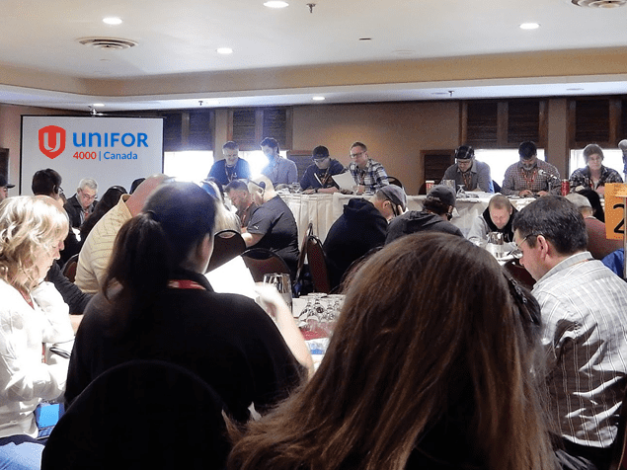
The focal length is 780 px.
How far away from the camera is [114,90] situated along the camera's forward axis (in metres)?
12.1

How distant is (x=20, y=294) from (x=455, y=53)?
26.1 ft

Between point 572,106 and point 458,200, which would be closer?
point 458,200

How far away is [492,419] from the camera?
0.88 meters

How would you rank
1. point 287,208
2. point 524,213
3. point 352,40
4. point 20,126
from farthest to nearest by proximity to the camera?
point 20,126
point 352,40
point 287,208
point 524,213

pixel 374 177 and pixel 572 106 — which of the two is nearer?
pixel 374 177

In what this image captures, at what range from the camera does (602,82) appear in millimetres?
9444

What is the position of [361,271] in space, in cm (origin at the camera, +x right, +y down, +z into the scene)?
(6, 4, 95)

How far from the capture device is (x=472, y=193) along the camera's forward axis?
790 centimetres

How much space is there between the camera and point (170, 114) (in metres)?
13.6

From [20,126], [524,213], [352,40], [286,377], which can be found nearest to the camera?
[286,377]

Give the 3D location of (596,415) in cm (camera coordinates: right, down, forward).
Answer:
(80, 51, 221)

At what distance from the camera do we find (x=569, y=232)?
2.57m

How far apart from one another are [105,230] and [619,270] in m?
2.29

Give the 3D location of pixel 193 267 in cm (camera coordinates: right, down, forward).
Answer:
(-27, 7, 173)

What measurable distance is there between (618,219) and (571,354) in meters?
1.82

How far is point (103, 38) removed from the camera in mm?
8527

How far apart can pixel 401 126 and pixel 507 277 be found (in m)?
11.3

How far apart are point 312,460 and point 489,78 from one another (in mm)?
9421

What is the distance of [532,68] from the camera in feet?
31.3

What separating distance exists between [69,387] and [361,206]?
4069mm

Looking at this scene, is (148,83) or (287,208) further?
(148,83)

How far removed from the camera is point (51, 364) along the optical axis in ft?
7.41
